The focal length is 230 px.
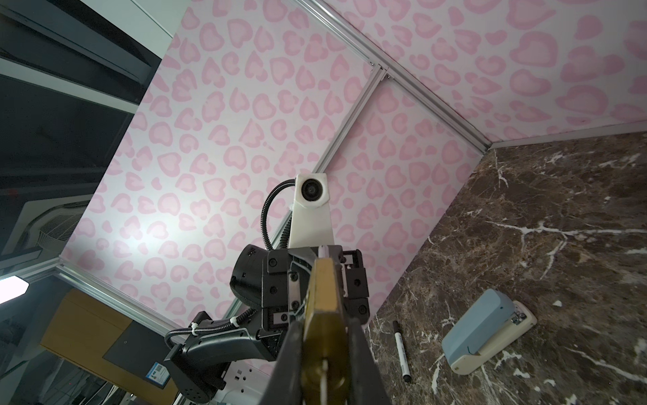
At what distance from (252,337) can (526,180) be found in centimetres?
62.2

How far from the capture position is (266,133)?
0.713m

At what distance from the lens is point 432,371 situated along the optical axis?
1.488 ft

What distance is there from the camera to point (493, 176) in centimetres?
60.0

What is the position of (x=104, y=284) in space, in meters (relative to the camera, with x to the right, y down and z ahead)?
(-0.703, 0.247, 0.724)

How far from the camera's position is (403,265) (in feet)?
2.587

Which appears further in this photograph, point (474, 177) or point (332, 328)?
point (474, 177)

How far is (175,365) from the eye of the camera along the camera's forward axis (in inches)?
15.00

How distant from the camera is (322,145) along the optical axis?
2.374 ft

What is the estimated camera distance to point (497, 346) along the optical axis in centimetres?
36.8

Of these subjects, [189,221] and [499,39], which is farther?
[189,221]

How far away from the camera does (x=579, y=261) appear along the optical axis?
344 mm

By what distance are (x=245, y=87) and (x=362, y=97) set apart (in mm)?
356

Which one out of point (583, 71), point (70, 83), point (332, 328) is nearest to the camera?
point (332, 328)

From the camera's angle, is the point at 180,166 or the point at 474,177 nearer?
the point at 474,177

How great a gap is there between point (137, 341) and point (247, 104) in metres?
0.871

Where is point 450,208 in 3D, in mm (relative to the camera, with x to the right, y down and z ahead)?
(379, 17, 685)

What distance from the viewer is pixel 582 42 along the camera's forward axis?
35.3 centimetres

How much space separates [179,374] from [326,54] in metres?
0.798

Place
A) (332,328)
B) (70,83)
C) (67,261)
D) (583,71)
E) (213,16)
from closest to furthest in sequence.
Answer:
(332,328) → (583,71) → (213,16) → (67,261) → (70,83)

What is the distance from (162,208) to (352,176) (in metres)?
0.615

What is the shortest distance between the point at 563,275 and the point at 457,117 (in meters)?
0.487

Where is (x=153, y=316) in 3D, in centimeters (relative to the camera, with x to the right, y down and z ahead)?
(-55.7, 35.0, 74.2)
